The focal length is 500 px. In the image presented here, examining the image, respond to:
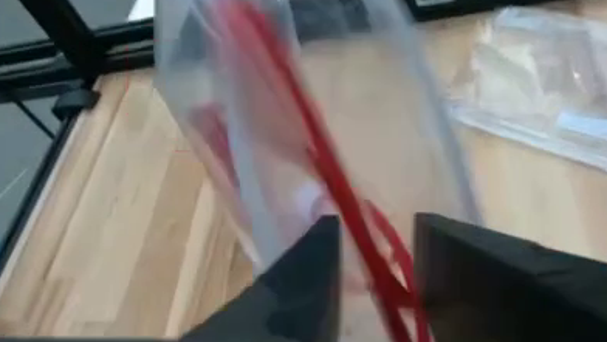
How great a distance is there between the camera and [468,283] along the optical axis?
2.83 inches

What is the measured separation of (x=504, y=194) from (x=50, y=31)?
1.687 ft

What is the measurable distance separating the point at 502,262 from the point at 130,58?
1.979ft

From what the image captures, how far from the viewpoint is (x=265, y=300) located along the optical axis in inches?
2.74

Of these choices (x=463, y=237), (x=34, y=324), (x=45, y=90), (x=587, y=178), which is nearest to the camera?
(x=463, y=237)

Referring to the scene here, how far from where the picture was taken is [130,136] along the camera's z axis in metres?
0.539

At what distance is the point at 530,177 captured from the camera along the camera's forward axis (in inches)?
14.91

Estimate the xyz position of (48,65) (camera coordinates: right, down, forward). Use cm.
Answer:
(-31.9, -13.3, 63.6)

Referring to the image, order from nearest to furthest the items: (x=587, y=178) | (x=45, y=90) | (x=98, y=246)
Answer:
(x=587, y=178), (x=98, y=246), (x=45, y=90)

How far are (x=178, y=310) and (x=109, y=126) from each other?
0.254 metres

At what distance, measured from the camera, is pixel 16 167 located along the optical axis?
172.6 cm

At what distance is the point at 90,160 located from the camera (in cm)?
53.4

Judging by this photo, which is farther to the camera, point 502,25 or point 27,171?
point 27,171

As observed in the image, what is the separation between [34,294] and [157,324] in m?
0.131

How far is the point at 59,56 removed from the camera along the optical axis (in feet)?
2.093

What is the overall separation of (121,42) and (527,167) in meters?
0.500

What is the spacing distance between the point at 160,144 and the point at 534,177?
0.356 metres

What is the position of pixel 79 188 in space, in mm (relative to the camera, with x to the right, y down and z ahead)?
(-224, 16, 513)

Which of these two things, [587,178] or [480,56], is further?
[480,56]

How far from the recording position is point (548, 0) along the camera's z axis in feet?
1.590

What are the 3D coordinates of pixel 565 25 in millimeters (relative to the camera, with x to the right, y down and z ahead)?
(248, -137, 453)

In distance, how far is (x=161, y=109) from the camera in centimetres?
55.3

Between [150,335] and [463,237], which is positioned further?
[150,335]
